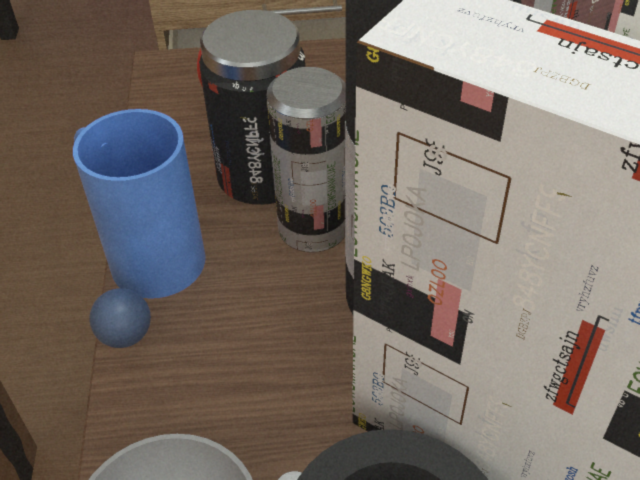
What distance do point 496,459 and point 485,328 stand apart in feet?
0.341

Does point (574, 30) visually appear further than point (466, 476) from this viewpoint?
No

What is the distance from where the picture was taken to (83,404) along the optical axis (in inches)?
54.77

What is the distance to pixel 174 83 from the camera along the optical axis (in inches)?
29.86

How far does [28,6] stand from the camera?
225.9 cm

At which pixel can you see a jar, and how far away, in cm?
[241,96], 56.3 cm

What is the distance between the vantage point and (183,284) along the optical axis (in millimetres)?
587

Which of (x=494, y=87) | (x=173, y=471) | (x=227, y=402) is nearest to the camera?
(x=494, y=87)

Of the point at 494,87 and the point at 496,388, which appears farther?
the point at 496,388

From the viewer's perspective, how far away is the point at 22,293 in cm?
156.1

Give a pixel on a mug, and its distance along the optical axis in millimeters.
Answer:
(142, 205), 519 millimeters

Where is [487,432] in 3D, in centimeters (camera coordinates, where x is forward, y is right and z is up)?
(42.8, 8.8, -10.1)

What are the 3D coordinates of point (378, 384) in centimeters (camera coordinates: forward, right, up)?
(46.3, 3.3, -8.2)

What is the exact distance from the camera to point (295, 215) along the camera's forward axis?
1.905 ft

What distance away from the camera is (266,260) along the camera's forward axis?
607 mm

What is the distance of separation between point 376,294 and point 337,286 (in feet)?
0.598

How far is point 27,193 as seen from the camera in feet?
5.738

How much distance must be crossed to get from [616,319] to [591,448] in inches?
3.63

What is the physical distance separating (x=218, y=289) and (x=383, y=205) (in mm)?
255
